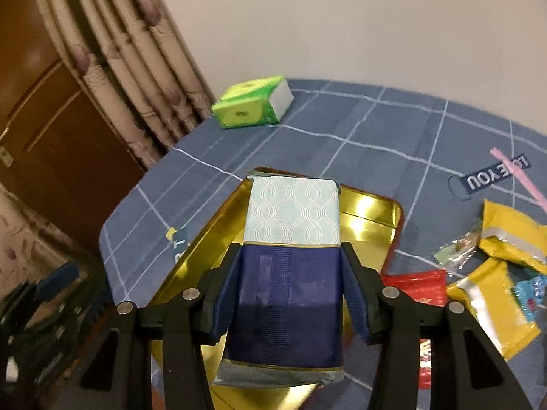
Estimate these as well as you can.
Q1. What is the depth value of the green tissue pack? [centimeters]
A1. 38.5 centimetres.

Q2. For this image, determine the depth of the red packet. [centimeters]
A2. 16.3 centimetres.

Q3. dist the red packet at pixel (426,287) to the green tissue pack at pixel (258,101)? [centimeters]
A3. 36.9 centimetres.

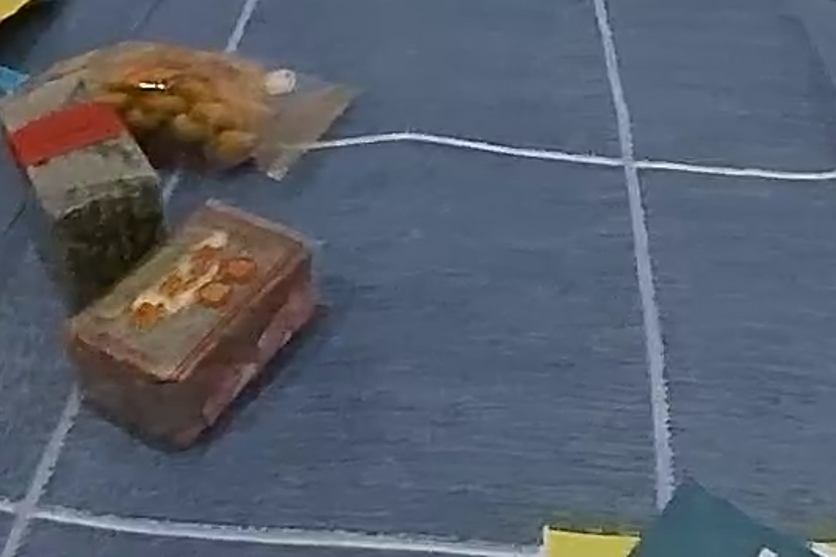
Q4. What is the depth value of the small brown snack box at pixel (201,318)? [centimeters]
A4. 19.2 centimetres.

